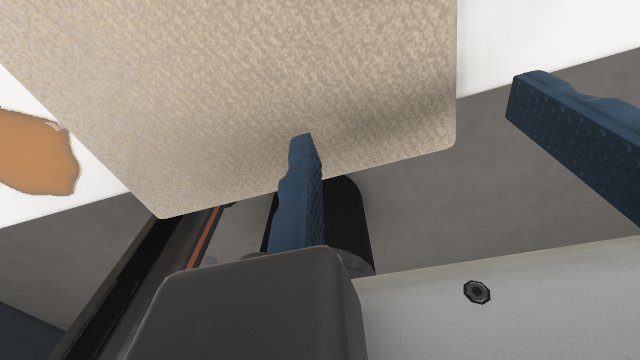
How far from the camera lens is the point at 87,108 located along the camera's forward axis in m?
0.159

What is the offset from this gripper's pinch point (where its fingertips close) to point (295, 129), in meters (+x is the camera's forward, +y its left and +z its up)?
(0.030, 0.015, 0.016)

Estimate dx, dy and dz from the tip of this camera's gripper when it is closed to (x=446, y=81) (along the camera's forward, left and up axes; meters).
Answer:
(0.010, -0.077, 0.041)

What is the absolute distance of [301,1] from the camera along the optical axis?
0.123 metres

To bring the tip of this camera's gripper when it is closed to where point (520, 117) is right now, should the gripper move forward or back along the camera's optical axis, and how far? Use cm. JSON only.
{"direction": "back", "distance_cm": 2.4}

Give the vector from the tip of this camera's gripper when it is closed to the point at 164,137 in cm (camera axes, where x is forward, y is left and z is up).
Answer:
(3.5, 10.7, 1.2)

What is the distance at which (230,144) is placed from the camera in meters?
0.173

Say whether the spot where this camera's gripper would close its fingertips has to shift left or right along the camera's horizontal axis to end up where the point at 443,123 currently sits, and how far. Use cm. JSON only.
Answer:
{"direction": "right", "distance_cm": 8.3}

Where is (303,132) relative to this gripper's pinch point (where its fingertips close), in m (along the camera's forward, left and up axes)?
(0.031, 0.010, 0.014)

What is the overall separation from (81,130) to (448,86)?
244 millimetres

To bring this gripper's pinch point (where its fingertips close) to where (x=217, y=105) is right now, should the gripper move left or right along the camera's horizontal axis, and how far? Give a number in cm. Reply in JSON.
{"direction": "left", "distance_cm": 6.4}

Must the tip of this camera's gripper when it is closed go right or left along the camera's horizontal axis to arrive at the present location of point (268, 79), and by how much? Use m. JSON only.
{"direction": "left", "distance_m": 0.029}

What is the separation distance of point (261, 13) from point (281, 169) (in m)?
0.098

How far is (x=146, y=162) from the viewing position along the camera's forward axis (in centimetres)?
18.4

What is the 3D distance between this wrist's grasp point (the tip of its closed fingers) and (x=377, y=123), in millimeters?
52

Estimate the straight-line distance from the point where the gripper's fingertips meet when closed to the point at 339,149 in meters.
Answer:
0.042

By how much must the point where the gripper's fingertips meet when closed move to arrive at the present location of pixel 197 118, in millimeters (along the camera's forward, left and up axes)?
(26, 80, 23)

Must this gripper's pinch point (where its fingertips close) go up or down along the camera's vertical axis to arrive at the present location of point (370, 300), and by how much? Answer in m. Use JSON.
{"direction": "down", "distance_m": 0.042}

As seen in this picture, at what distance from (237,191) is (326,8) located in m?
0.142

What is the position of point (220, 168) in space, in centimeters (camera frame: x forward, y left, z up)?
(18.6, 7.6, 0.9)
